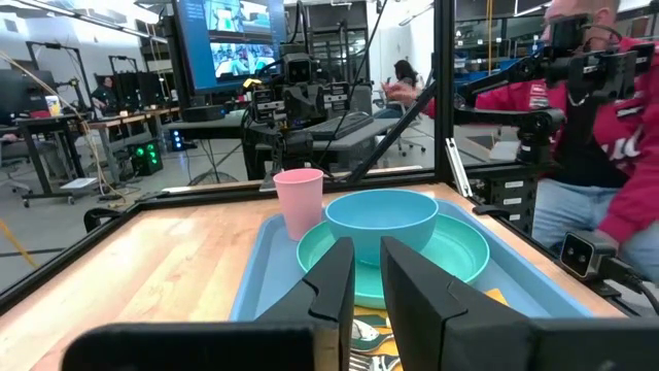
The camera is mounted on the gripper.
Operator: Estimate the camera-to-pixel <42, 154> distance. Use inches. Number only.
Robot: 158.7
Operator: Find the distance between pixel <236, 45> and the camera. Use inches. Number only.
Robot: 52.2
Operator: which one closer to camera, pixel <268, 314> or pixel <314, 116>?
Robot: pixel <268, 314>
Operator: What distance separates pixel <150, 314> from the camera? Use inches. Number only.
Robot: 16.2
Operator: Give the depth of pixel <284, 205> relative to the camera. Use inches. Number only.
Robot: 21.3
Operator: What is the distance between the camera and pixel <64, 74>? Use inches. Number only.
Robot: 173.1
